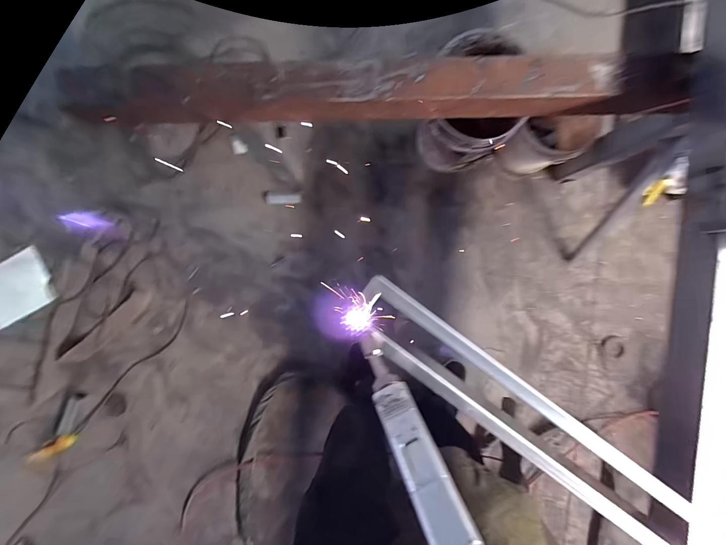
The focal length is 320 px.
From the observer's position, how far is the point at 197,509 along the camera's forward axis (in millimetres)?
1283

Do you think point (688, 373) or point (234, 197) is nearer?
point (688, 373)

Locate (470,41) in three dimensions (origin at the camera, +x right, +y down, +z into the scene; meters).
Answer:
(0.291, -0.627, 0.858)

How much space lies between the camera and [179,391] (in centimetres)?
127.5

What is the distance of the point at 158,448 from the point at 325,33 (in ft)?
5.665

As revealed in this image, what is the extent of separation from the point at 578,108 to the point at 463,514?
0.729 metres

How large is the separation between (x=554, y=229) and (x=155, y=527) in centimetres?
192.1

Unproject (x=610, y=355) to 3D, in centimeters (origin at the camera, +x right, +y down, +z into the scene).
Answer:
(94.7, 31.8, 121.0)

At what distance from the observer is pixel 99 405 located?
1259 millimetres

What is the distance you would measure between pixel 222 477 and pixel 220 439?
0.527 feet

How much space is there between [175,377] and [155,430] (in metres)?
0.227

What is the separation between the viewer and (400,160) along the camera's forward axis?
1.282 m

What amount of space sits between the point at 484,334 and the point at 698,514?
0.754 metres

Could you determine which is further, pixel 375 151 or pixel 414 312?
pixel 375 151

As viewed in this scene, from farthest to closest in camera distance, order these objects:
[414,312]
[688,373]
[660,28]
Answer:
[660,28] > [688,373] > [414,312]

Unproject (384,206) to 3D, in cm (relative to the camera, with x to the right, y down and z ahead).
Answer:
(8.1, -25.1, 119.9)

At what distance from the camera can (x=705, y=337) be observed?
0.508 metres

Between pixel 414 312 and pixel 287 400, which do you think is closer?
pixel 414 312

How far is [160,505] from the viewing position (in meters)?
1.250

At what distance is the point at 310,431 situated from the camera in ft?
4.375

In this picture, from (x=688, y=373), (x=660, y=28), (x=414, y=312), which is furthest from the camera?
(x=660, y=28)

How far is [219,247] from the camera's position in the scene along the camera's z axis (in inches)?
48.06

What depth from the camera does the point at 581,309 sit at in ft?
4.007
